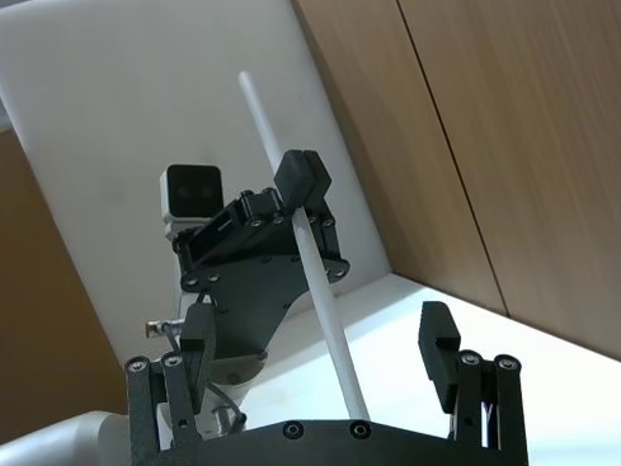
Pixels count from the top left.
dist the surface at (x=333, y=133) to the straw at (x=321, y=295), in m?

Approx. 0.790m.

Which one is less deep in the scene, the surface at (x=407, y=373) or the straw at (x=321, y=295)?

The straw at (x=321, y=295).

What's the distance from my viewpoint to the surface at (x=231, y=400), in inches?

Approx. 11.8in.

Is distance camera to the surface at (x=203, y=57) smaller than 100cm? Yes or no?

Yes.

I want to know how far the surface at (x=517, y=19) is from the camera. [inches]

Approx. 17.0in.

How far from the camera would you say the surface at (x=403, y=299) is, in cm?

Approx. 86.4cm.

